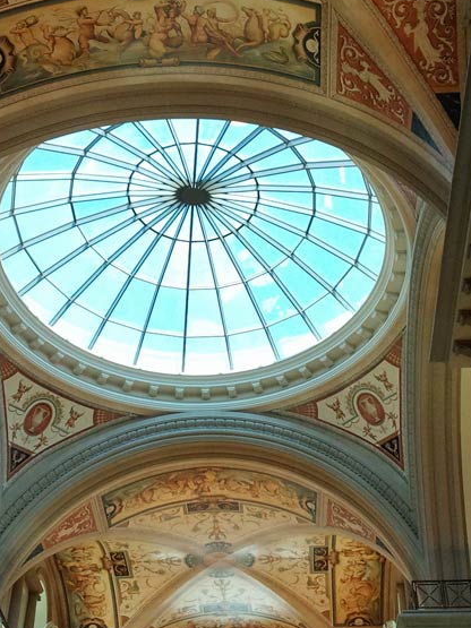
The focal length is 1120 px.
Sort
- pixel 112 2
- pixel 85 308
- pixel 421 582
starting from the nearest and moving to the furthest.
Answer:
pixel 112 2 < pixel 421 582 < pixel 85 308

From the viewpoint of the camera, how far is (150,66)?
37.7 feet

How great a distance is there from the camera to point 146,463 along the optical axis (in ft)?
54.6

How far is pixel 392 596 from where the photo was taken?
1932 cm

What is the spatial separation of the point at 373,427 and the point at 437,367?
59.8 inches

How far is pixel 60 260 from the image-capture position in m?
17.3

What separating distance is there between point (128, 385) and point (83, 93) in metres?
6.48

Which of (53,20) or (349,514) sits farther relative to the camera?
(349,514)

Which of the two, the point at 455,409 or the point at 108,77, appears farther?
the point at 455,409

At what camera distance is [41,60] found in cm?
1137

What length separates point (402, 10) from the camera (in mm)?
10478

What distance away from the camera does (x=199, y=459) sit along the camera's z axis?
54.9ft

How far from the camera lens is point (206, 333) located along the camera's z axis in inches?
719

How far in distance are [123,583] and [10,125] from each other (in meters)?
10.9

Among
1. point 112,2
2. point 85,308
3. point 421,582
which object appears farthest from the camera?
point 85,308

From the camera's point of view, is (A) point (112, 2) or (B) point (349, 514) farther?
(B) point (349, 514)

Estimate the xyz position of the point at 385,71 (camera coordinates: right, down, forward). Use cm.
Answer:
(142, -230, 1060)

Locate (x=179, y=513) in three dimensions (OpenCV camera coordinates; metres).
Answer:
(-0.92, 3.25, 18.36)

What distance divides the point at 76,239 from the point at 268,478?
4740mm

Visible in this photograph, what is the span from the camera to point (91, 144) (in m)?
16.0

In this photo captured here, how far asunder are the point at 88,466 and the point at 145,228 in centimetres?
382

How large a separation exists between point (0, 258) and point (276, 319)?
4512 millimetres

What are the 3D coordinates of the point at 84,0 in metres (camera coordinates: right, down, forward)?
(-1.50, -3.11, 11.06)
